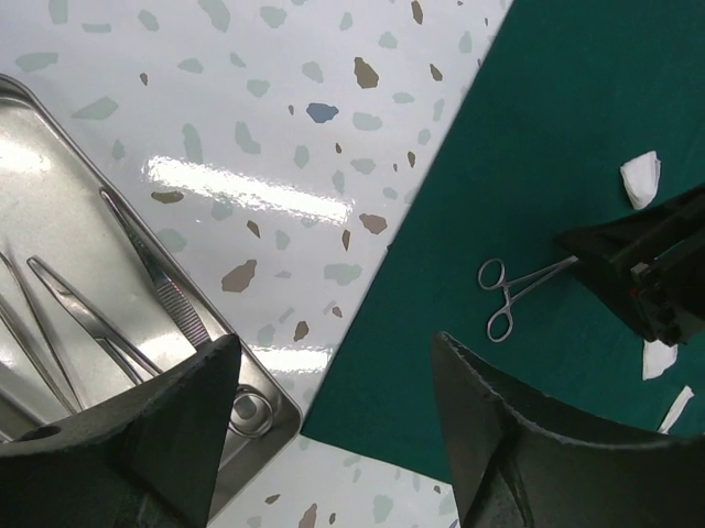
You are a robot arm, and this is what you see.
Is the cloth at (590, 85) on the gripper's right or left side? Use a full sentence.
The side of the gripper that the cloth at (590, 85) is on is the right.
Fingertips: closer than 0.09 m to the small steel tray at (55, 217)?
nope
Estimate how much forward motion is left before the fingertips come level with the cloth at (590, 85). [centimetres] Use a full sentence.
Along where the gripper points, the separation between its tips and the cloth at (590, 85) is 28.3 cm.
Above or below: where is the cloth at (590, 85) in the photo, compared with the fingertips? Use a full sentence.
The cloth at (590, 85) appears above the fingertips in the photo.
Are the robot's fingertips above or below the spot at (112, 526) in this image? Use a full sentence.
The robot's fingertips appear above the spot at (112, 526) in the image.
